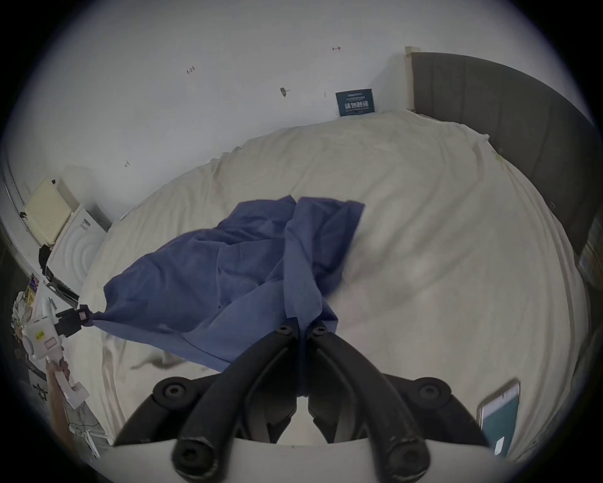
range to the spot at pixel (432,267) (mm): 182
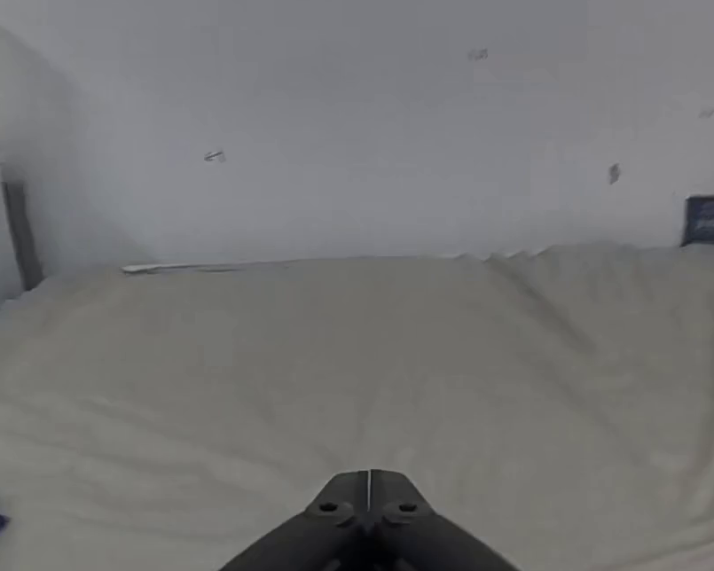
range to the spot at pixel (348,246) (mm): 1239
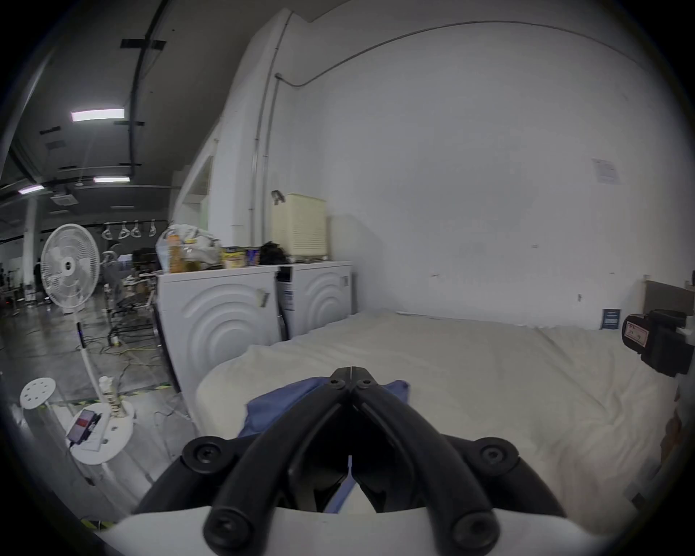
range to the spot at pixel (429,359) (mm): 668
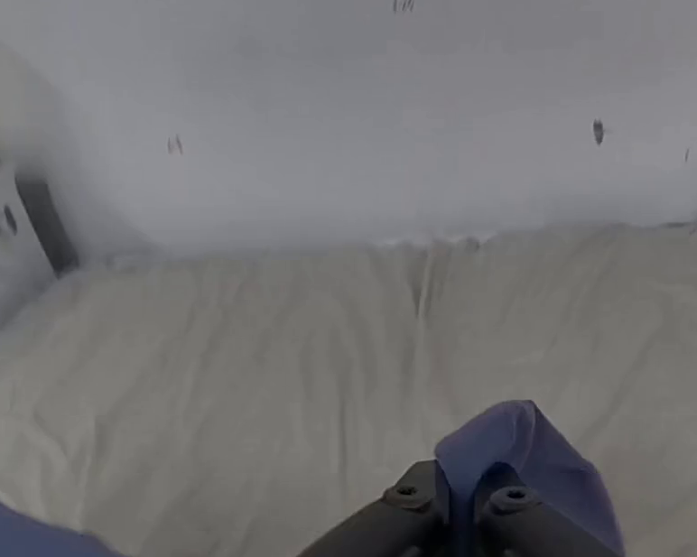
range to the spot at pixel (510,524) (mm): 82
